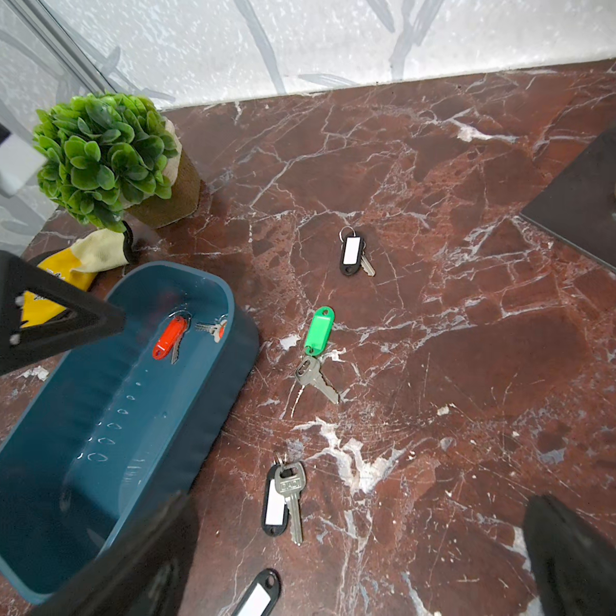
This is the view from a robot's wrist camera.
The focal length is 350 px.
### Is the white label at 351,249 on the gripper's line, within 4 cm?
yes

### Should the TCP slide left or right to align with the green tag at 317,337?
left

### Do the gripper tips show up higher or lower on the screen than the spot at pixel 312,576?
higher

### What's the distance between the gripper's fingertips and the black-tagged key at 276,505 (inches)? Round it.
8

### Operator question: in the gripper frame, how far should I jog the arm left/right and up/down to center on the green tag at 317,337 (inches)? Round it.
left 2, then down 3

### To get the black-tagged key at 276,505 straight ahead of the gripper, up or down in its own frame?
down

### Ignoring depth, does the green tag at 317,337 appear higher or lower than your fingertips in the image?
higher

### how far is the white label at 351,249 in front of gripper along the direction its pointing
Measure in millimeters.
287

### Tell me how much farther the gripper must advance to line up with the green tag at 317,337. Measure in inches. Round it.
9

